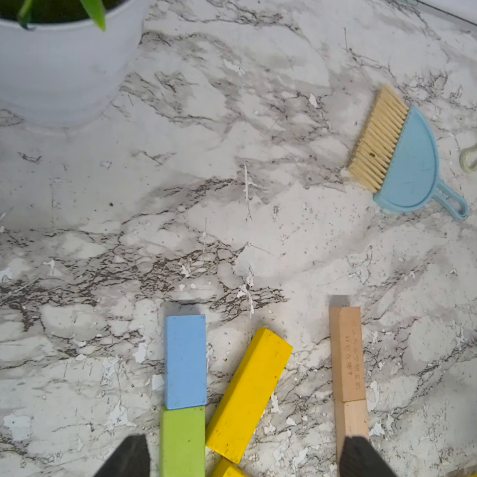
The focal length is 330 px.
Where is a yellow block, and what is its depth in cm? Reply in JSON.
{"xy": [242, 406], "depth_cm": 24.8}
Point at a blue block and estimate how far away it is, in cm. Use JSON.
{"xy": [185, 330], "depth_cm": 24.0}
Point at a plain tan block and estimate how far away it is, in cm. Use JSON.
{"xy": [344, 317], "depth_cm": 29.2}
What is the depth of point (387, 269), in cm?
33.5
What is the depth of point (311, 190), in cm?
31.3
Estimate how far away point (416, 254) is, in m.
0.351
